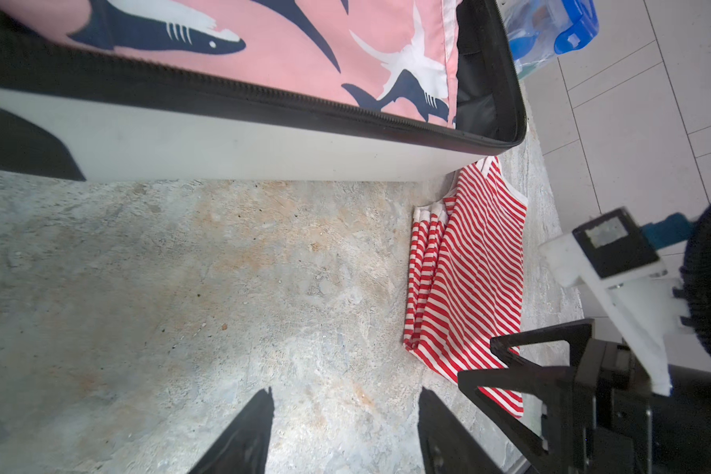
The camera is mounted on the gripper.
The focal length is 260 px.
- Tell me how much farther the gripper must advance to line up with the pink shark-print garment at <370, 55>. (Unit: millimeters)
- 159mm
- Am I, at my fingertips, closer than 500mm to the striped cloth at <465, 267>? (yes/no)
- yes
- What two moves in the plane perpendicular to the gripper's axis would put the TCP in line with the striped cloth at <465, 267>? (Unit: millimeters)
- right by 144mm, down by 69mm
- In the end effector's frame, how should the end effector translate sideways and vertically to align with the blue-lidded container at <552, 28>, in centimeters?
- right by 20.6cm, up by 15.4cm
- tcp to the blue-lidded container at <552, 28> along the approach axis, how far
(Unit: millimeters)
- 260mm
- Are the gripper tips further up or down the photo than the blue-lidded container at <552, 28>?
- down
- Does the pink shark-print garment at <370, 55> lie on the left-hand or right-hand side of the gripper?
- right
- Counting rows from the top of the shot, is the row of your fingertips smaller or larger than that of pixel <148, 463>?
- smaller
